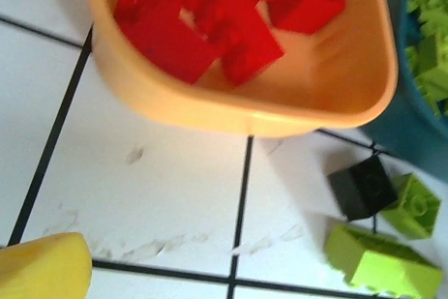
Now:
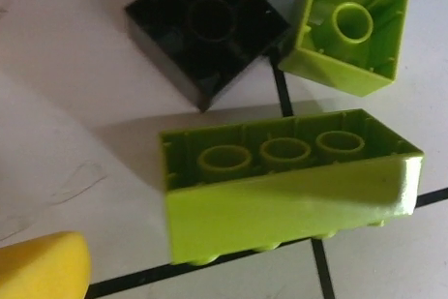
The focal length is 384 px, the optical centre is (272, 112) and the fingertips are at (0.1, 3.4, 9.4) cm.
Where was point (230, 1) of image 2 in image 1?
[378, 178]
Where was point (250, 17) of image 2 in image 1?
[385, 189]
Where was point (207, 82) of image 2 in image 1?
[368, 211]
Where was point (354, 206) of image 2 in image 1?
[411, 285]
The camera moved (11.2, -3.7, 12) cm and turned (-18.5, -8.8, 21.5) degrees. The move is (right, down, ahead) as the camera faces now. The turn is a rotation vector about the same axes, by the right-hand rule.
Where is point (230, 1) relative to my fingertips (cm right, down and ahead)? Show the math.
Match in image 1: (378, 178)
Lens distortion: small
Corrected for the turn = (378, 178) rotated by (18.5, 8.8, -21.5) degrees = (440, -3)
Shift in x = 440 - 230 = 210 px
Pixels from centre = 440 - 272 = 168 px
Depth = (focal length * move right - pixels from centre * move ahead) / shift = (384 * 11.2 - 168 * 12) / 210 = (4300.8 - 2016) / 210 = 2284.8 / 210 = 10.9 cm
Right of the camera = (x - centre x) * depth / focal length = (230 - 272) * 10.9 / 384 = -1.2 cm
Down from the camera = (y - centre y) * depth / focal length = (1 - 112) * 10.9 / 384 = -3.2 cm
From the fingertips = (right, down, depth) - fingertips = (-1.2, -3.2, 10.9) - (0.1, 3.4, 9.4) = (-1.3, -6.6, 1.5) cm
Would closing now pinch that exact spot? no
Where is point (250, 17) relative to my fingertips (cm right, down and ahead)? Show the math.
Match in image 1: (385, 189)
Lens distortion: small
Corrected for the turn = (385, 189) rotated by (18.5, 8.8, -21.5) degrees = (451, 6)
Shift in x = 451 - 250 = 201 px
Pixels from centre = 451 - 272 = 179 px
Depth = (focal length * move right - pixels from centre * move ahead) / shift = (384 * 11.2 - 179 * 12) / 201 = (4300.8 - 2148) / 201 = 2152.8 / 201 = 10.7 cm
Right of the camera = (x - centre x) * depth / focal length = (250 - 272) * 10.7 / 384 = -0.6 cm
Down from the camera = (y - centre y) * depth / focal length = (17 - 112) * 10.7 / 384 = -2.6 cm
From the fingertips = (right, down, depth) - fingertips = (-0.6, -2.6, 10.7) - (0.1, 3.4, 9.4) = (-0.7, -6.0, 1.3) cm
Would closing now pinch that exact spot? no
